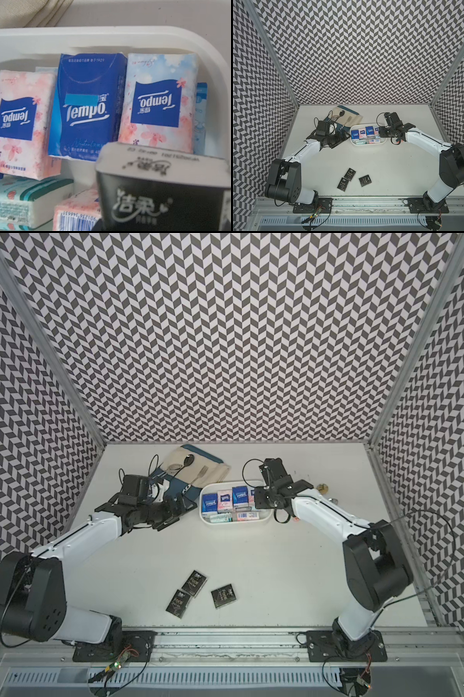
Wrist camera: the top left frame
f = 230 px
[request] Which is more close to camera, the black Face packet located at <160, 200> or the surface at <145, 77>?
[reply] The black Face packet located at <160, 200>.
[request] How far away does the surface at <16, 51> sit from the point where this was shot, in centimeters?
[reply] 21.1cm.
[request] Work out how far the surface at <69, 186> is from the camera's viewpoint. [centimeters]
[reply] 22.3cm.
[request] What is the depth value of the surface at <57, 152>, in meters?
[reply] 0.179m.
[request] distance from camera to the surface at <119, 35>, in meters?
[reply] 0.160m.
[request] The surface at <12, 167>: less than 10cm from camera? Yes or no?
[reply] No.
